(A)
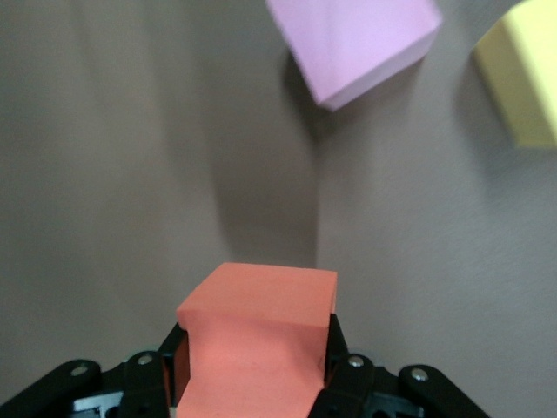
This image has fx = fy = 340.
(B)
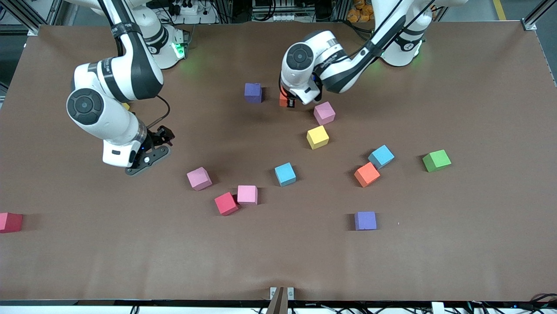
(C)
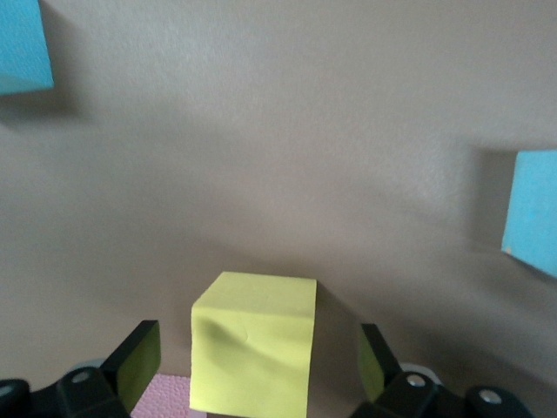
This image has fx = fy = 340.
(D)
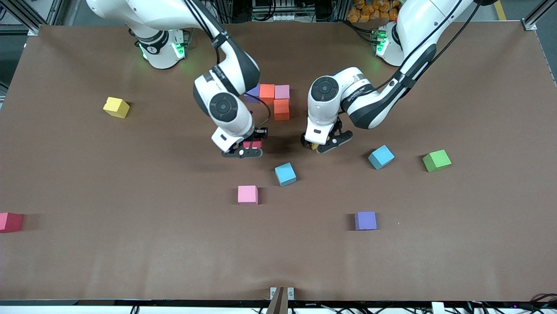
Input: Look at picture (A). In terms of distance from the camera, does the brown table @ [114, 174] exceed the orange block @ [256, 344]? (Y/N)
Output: Y
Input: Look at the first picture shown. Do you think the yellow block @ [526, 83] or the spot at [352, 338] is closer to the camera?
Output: yellow block @ [526, 83]
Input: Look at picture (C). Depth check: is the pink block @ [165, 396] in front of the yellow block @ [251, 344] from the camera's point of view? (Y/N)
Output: N
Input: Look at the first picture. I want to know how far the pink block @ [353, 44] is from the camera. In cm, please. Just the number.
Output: 15.9
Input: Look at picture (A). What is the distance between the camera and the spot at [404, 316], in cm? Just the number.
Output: 24.1
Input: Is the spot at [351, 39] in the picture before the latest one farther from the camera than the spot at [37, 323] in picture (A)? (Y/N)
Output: N
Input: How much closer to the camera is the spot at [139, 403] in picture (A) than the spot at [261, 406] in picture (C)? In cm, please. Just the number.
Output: 9.0
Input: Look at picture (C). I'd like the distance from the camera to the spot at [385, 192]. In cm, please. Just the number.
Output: 21.3
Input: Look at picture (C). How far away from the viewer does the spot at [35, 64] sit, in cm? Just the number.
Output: 20.9
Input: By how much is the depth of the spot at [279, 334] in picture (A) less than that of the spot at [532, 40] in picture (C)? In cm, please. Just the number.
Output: 6.8
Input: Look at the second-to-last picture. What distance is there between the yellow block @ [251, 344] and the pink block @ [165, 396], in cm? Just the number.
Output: 9.9
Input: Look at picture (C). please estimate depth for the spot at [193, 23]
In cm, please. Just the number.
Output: 21.0
